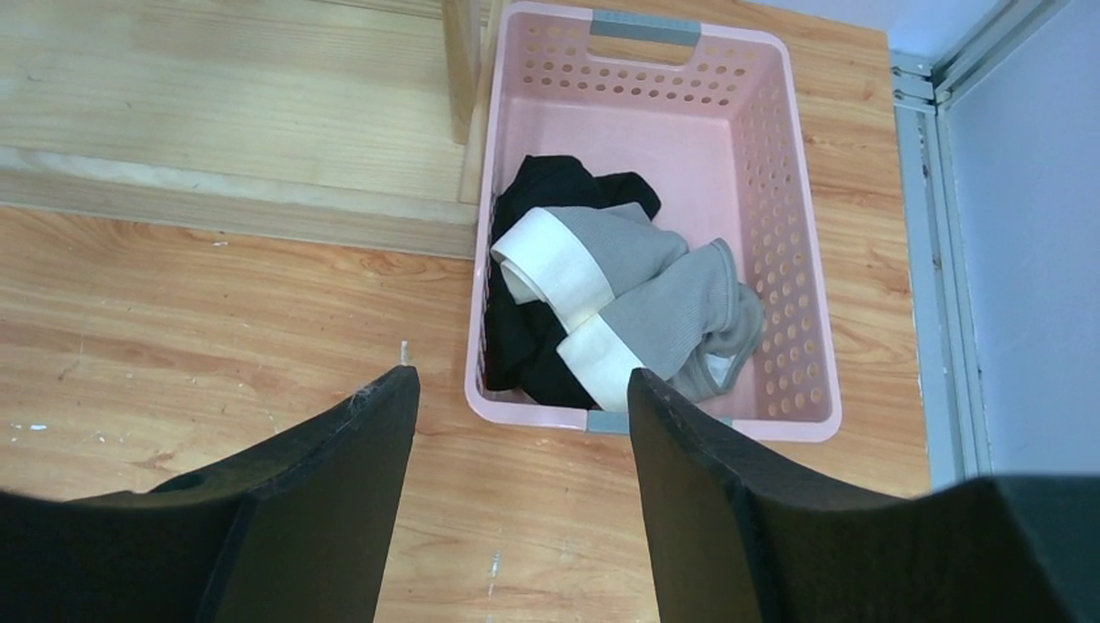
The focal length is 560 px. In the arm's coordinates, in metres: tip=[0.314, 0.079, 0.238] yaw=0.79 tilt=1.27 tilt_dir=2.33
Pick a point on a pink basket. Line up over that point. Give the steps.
Pink basket: at (689, 123)
Going straight down, the gripper lands at: (498, 476)
Gap right in the picture ≈ 0.151 m
Gap up in the picture ≈ 0.290 m
Picture right, in the arm's axes = (cos(yaw), sin(yaw)) = (cos(0.79), sin(0.79)) = (0.704, 0.710)
Picture up, in the arm's axes = (-sin(yaw), cos(yaw)) = (-0.710, 0.704)
Move = gap right × picture right + gap up × picture up = 0.151 × (0.704, 0.710) + 0.290 × (-0.710, 0.704) = (-0.100, 0.311) m
New position = tip + move = (0.314, 0.079) + (-0.100, 0.311) = (0.214, 0.390) m
Length of the move = √((-0.100)² + 0.311²) = 0.327 m
Lined up before moving (within 0.02 m)? 0.327 ≥ 0.02, so no
